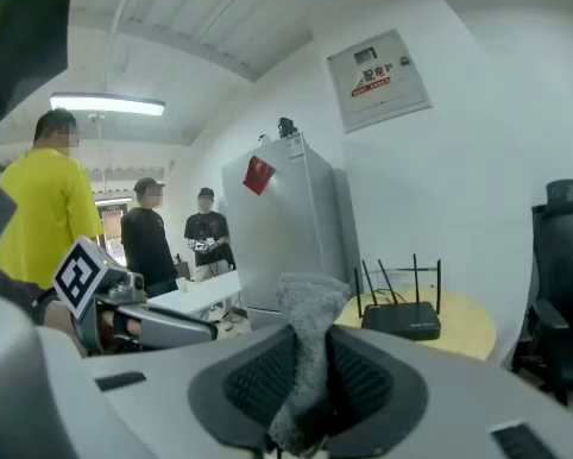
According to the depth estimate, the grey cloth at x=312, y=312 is 9.4 cm from the camera.
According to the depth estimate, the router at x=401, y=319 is 48.5 cm from the camera.
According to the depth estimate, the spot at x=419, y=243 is 76.1 cm from the camera.
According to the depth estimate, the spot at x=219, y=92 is 196.8 cm from the camera.
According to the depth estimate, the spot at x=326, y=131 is 123.9 cm from the camera.
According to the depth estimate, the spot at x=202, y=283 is 144.4 cm from the camera.
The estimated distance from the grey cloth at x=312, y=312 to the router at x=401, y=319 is 59.1 cm.
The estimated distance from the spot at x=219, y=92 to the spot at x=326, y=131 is 173.5 cm.
